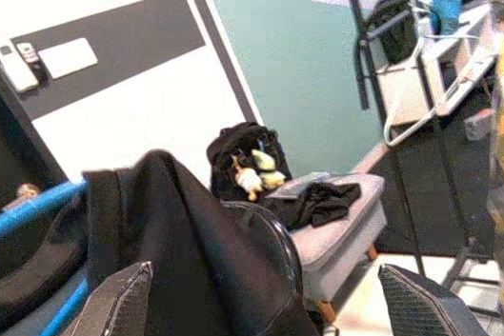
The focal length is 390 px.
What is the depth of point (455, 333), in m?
0.078
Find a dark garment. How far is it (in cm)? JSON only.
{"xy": [325, 202], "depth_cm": 115.3}
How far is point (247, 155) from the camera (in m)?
1.260
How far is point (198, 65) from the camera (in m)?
1.381
